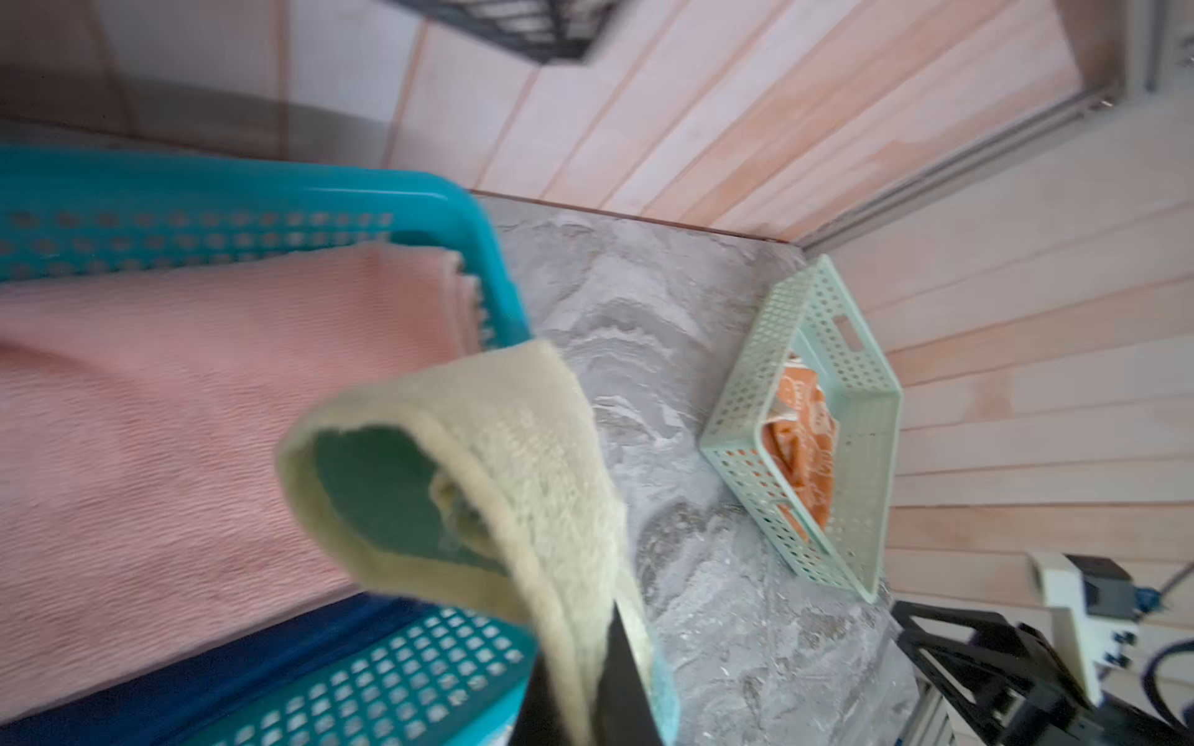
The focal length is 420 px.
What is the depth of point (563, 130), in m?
0.340
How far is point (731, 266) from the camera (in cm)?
58.3
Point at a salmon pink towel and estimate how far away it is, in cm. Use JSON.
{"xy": [163, 374], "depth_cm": 19.2}
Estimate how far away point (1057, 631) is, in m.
0.307
